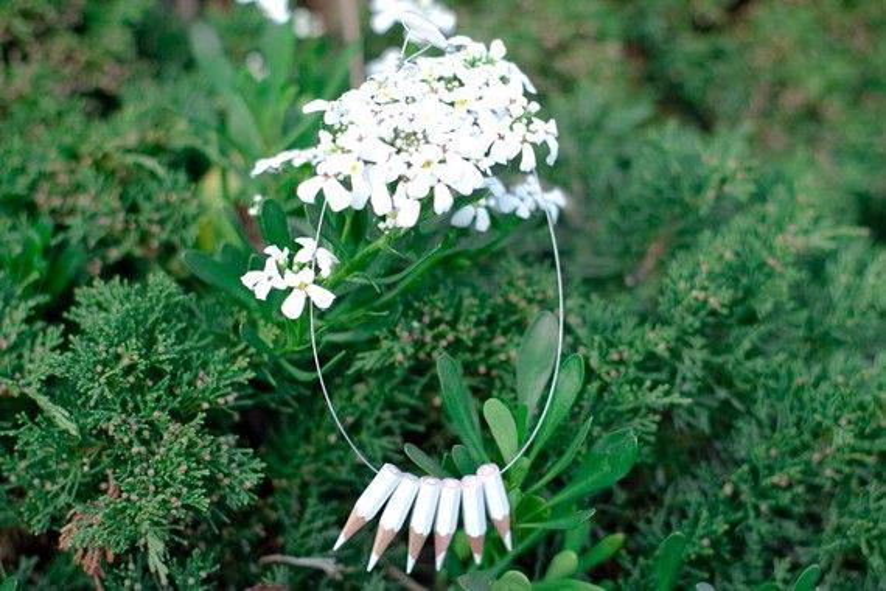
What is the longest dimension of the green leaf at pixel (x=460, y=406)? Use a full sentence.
From one end to the other, the green leaf at pixel (x=460, y=406) is roughly 0.040 m.

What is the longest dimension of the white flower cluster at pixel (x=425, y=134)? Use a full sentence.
From one end to the other, the white flower cluster at pixel (x=425, y=134) is roughly 0.099 m.

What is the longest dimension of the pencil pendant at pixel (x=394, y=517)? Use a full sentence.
From one end to the other, the pencil pendant at pixel (x=394, y=517) is roughly 0.035 m.

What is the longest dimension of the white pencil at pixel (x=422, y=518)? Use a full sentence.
From one end to the other, the white pencil at pixel (x=422, y=518) is roughly 0.032 m.

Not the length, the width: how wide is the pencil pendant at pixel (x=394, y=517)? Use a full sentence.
For the pencil pendant at pixel (x=394, y=517), the width is 0.007 m.

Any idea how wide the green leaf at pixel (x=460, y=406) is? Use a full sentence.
The width of the green leaf at pixel (x=460, y=406) is 0.010 m.

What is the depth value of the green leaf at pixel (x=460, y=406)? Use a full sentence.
The depth of the green leaf at pixel (x=460, y=406) is 0.578 m.

